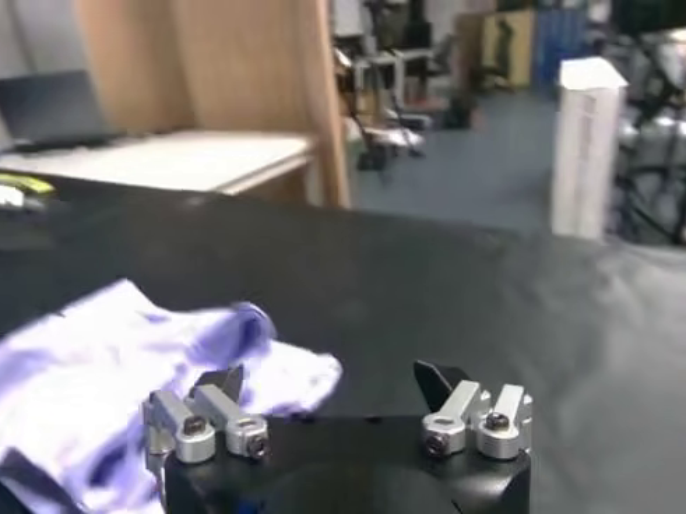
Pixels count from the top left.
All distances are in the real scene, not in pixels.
<question>The spot at column 296, row 411 to the spot at column 621, row 337, how far? A rough figure will do.</question>
<answer>28 centimeters</answer>
<question>The spot at column 127, row 492 vs the spot at column 234, row 280: is the first one nearer the camera?</question>
<answer>yep</answer>
<question>For this image, determine the depth of the spot at column 621, row 337. A rough figure will do.</question>
<answer>40 centimeters</answer>
